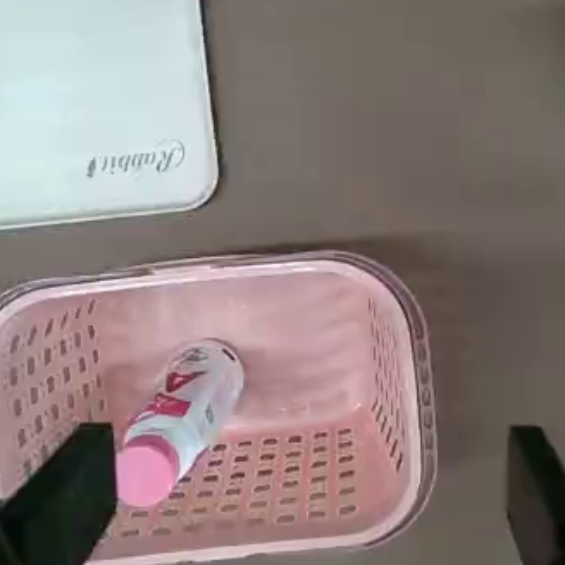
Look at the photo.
Depth-wise, along the approach, the pink basket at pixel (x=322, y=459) lies in front of the fingers by 0.363 m.
To reach the bottle, the hand has to go left.
To be level with the bottle, the gripper must still advance 0.258 m.
